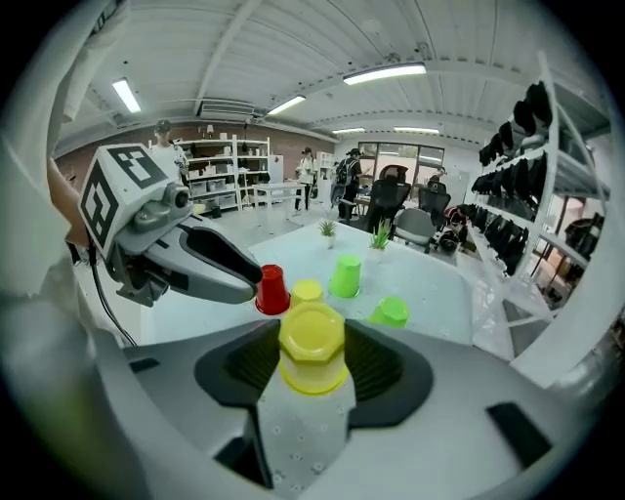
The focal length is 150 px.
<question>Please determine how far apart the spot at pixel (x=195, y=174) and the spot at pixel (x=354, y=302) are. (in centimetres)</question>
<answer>413 centimetres or so.</answer>
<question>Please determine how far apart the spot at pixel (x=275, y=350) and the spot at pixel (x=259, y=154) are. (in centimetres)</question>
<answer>467 centimetres or so.</answer>
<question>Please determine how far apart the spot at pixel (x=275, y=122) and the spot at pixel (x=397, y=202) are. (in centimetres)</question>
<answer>454 centimetres or so.</answer>
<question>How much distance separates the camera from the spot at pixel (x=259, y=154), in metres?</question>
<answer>Around 3.62 metres.</answer>
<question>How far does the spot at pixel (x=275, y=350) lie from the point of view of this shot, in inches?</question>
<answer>About 4 inches from the camera.</answer>
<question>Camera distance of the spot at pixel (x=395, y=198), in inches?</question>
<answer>49 inches.</answer>
